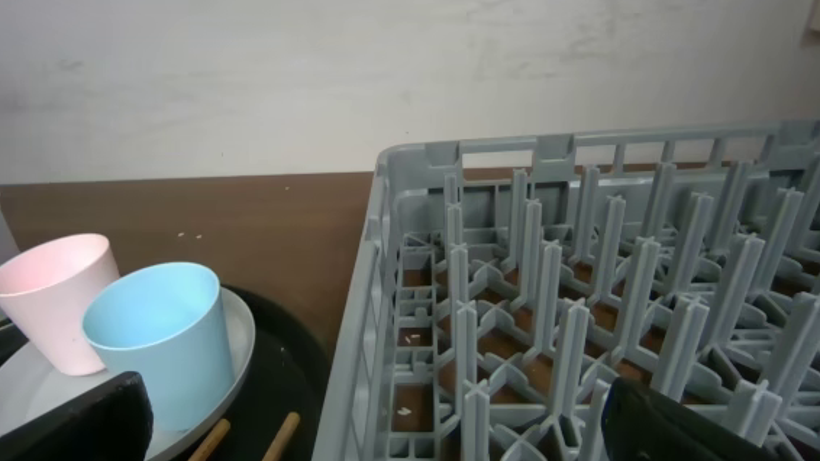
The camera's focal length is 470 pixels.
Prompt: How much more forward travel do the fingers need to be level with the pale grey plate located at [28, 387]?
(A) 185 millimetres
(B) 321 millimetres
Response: A

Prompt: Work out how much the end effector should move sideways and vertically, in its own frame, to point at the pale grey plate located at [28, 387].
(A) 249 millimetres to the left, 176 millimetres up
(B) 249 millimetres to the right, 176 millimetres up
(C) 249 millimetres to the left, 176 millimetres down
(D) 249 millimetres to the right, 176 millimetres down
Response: C

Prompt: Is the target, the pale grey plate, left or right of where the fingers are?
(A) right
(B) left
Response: B

